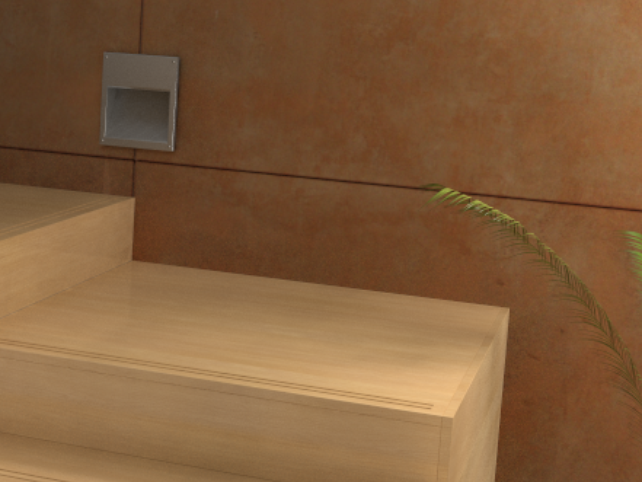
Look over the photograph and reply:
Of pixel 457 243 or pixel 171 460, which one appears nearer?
pixel 171 460

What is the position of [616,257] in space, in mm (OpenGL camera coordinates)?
(733, -37, -3306)

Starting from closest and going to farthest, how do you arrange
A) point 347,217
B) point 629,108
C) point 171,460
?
point 171,460
point 629,108
point 347,217

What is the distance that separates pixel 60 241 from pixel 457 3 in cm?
117

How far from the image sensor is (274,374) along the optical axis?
2.62 metres

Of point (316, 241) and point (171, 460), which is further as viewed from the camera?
point (316, 241)

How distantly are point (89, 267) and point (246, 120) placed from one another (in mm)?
583

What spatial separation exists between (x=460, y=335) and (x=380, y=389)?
0.53m

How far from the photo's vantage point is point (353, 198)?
136 inches

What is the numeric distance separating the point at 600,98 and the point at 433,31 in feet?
1.47

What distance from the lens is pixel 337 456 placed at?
98.4 inches

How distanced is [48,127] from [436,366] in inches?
57.1

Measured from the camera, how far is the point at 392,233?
3.44 metres

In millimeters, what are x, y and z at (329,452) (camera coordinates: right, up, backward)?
(15, -402, -2503)

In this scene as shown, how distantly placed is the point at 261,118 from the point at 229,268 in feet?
1.40

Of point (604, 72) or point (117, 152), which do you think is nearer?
point (604, 72)

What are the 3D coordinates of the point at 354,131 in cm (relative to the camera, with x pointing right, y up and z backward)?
(9, 29, -342)

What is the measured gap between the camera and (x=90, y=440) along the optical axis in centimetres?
262

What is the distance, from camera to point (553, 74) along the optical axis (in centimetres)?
327

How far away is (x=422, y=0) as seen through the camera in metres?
3.32

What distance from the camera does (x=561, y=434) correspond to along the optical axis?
3411mm

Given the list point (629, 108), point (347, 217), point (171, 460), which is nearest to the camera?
point (171, 460)

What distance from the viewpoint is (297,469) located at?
2.52 meters
